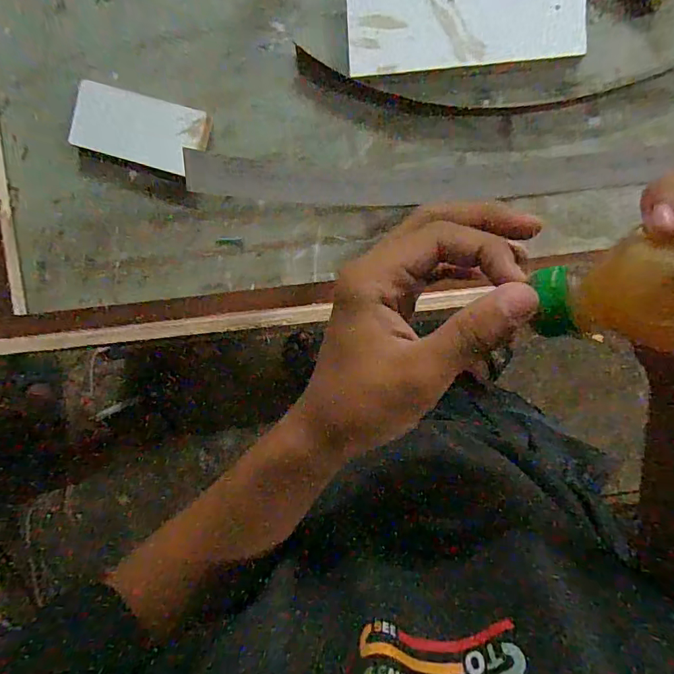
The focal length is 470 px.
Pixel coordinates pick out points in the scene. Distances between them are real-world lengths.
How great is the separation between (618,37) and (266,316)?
44.6cm

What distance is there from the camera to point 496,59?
463 mm

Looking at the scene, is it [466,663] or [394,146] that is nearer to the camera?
[466,663]

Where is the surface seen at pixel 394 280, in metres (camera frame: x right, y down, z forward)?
(0.026, -0.026, 0.214)

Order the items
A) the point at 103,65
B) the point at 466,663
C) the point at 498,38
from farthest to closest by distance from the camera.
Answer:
1. the point at 103,65
2. the point at 498,38
3. the point at 466,663

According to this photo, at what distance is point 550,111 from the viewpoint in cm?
47.5

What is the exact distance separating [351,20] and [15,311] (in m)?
0.48

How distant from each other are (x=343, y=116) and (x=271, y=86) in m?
0.09

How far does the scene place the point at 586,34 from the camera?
17.87 inches

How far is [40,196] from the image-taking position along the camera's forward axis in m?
0.54

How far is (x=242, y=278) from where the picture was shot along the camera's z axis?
20.66 inches

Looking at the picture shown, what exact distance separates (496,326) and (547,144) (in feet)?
1.22

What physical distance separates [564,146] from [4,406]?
57.1 centimetres

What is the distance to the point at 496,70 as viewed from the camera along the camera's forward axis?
0.47 m

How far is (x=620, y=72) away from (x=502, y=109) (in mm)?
118

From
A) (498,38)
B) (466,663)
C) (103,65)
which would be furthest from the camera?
(103,65)

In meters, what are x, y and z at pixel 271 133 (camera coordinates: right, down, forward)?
(-0.071, -0.219, 0.505)

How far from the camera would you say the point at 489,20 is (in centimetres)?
46.0

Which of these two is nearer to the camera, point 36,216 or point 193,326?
point 193,326

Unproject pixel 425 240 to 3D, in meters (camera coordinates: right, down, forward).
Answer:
(0.040, -0.044, 0.215)

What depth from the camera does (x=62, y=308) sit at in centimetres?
54.4

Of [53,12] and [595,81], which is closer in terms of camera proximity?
[595,81]

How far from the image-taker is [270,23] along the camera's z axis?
1.655 ft
